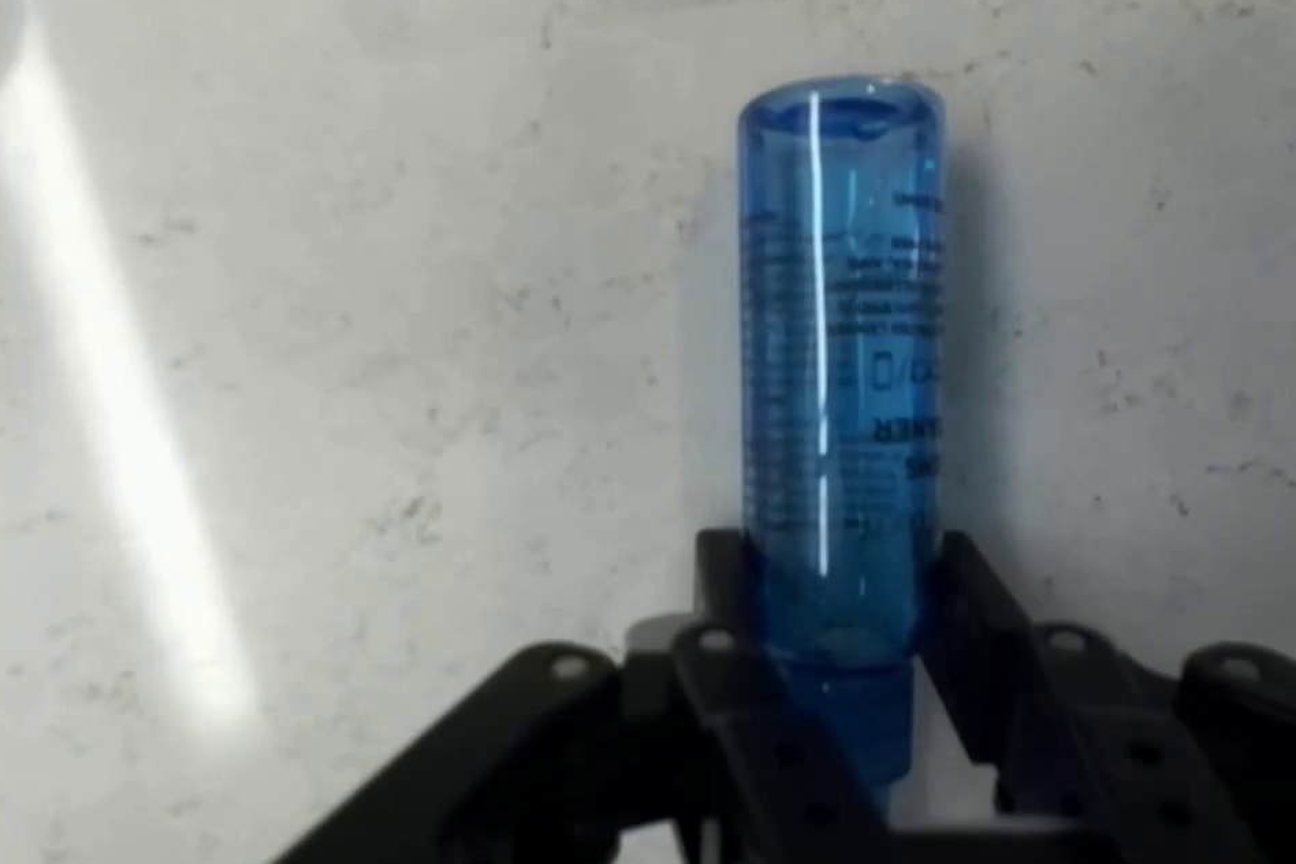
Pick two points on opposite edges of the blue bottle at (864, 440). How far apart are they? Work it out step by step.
Real size ≈ 2.9 cm
Opposite edges: (741, 440), (937, 440)
Size in pixels = 937 - 741 = 196 px
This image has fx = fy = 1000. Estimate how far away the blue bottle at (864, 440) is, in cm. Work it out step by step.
Depth = focal length · real size / size in pixels = 1000 · 2.9 / 196 = 14.8 cm
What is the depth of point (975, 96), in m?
0.173
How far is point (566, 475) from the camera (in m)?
0.174
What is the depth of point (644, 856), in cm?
18.2
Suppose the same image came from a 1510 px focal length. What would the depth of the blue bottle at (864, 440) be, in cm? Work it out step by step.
Depth = focal length · real size / size in pixels = 1510 · 2.9 / 196 = 22.3 cm
